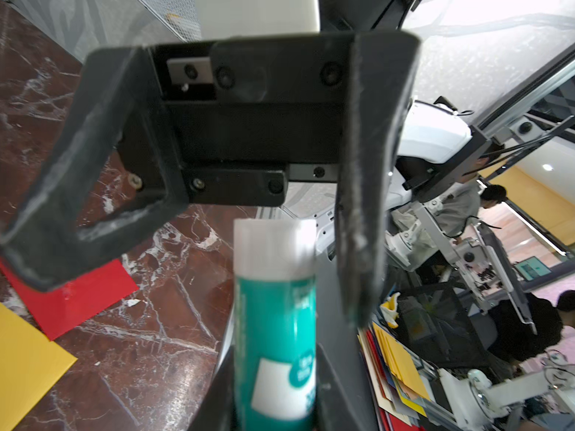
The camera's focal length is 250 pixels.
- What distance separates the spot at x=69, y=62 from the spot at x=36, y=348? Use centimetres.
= 55.8
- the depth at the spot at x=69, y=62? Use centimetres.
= 51.5
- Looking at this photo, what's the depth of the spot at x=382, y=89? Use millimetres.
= 68
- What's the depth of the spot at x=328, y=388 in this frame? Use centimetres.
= 6.6
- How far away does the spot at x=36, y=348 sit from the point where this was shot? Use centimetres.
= 24.8
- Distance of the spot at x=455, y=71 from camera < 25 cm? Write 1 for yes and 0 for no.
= 0
